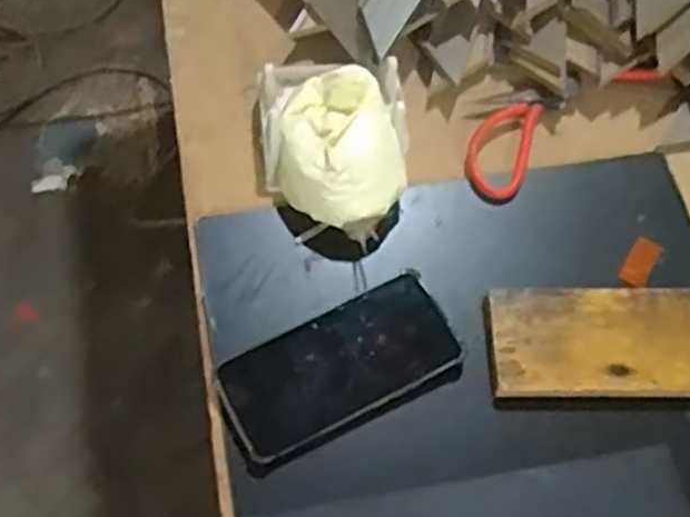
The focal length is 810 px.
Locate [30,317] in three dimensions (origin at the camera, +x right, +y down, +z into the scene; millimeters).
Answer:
(-563, 106, 1410)

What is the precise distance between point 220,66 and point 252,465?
0.333 metres

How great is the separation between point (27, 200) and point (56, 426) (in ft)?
1.383

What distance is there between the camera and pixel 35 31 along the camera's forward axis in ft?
4.963

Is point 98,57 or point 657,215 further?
point 98,57

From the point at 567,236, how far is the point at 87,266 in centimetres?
102.4

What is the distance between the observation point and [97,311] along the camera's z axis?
1.404m

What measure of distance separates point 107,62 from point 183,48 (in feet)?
3.470

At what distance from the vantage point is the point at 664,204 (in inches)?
25.19

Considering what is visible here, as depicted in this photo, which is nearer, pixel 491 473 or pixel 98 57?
pixel 491 473

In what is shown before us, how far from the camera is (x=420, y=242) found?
1.990ft

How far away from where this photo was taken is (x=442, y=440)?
1.780 feet

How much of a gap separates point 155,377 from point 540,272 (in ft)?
3.045

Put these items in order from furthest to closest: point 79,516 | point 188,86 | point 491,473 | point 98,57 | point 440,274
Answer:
point 98,57
point 79,516
point 188,86
point 440,274
point 491,473

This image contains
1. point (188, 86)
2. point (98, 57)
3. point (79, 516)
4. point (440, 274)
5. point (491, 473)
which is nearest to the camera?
point (491, 473)

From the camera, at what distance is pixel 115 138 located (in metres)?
1.563

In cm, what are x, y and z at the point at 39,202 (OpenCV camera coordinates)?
(-56.9, -10.4, 146.8)

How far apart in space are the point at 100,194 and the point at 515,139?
1.027 meters

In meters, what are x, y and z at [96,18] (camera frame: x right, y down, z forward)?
(-0.499, -0.482, 1.590)

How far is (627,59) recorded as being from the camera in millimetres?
659

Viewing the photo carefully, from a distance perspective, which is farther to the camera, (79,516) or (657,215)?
(79,516)

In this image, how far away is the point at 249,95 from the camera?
25.89 inches

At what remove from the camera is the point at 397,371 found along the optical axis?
0.553 m
